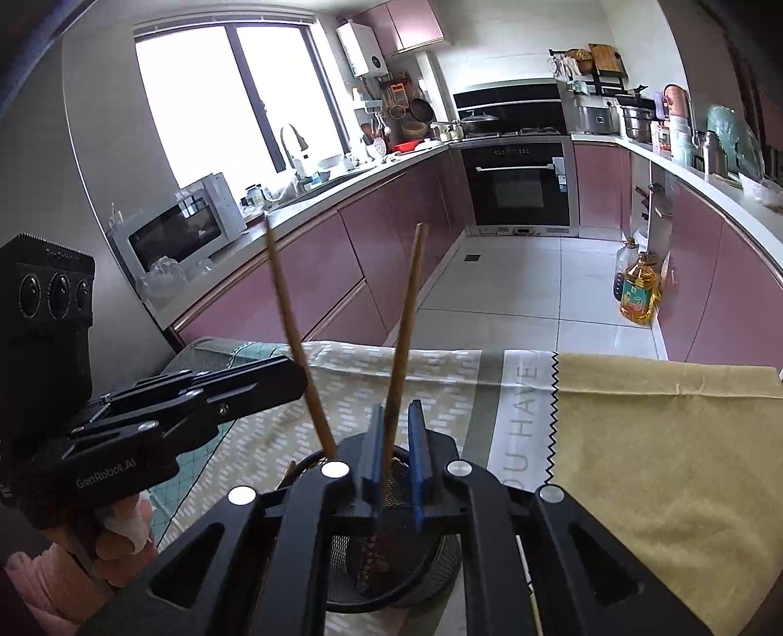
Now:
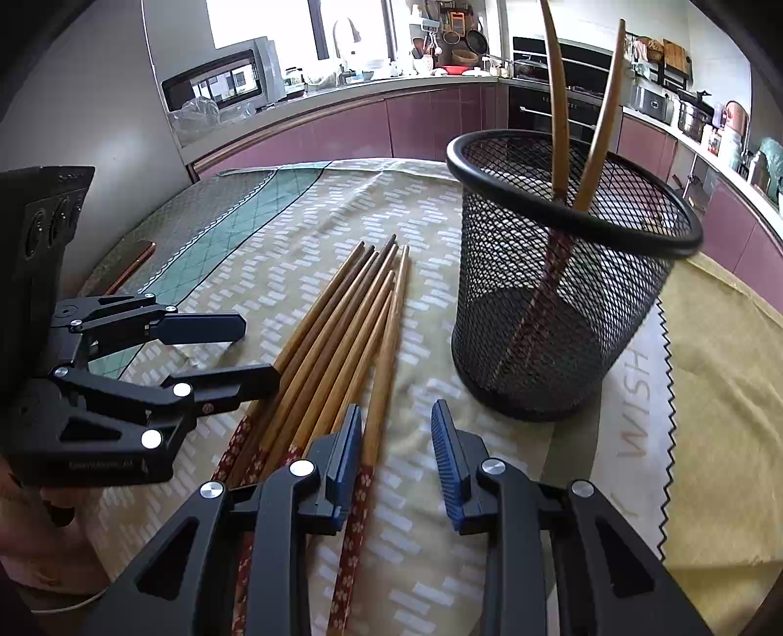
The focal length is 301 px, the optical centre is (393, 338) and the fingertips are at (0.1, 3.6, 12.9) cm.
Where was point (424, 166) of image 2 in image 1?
[342, 356]
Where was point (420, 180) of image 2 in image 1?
[338, 376]
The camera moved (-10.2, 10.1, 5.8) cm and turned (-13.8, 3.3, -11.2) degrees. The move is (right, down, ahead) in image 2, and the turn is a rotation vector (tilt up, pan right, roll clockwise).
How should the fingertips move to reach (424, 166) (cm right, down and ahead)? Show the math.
Match in image 1: (342, 356)
Lens distortion: too large to triangulate
Depth ≈ 26.9 cm
Right of the camera ≈ 3.2 cm
Down from the camera ≈ -17.5 cm
Offset = (right, down, depth) − fingertips = (3.2, -17.5, 26.9) − (0.1, 3.6, 12.9) = (3.1, -21.1, 14.0) cm
Would the fingertips close on that exact spot? no
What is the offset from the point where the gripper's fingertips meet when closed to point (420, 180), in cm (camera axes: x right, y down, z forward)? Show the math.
Match in image 1: (338, 376)
Lens distortion: too large to triangulate
Depth ≈ 26.0 cm
Right of the camera ≈ 2.6 cm
Down from the camera ≈ -15.2 cm
Offset = (right, down, depth) − fingertips = (2.6, -15.2, 26.0) − (0.1, 3.6, 12.9) = (2.5, -18.8, 13.1) cm
Would the fingertips close on that exact spot? no
